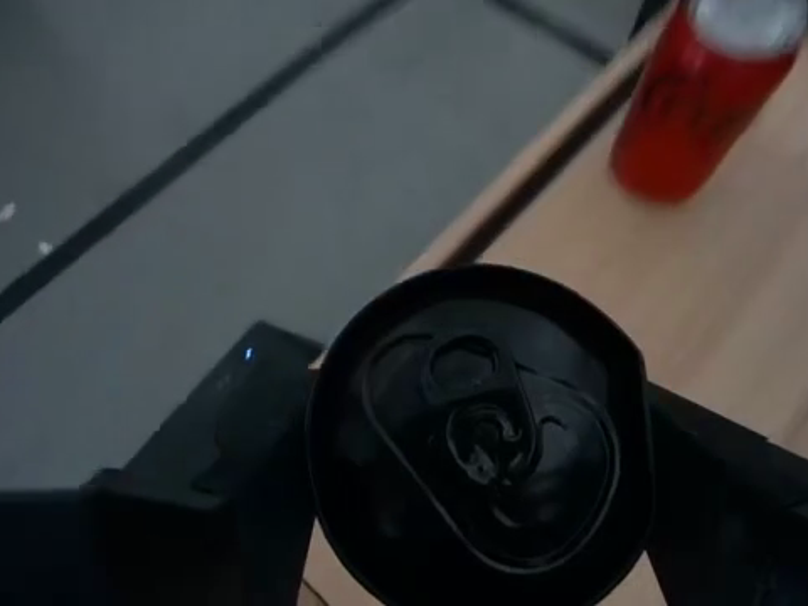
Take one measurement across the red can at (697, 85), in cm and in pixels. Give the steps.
True span ≈ 6.3 cm
Endpoints: (648, 60), (755, 114)
Span in the image = √((755 - 648)² + (114 - 60)²) = 120 px
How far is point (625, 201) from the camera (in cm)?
35.7
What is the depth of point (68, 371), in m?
1.23
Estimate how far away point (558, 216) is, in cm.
35.4
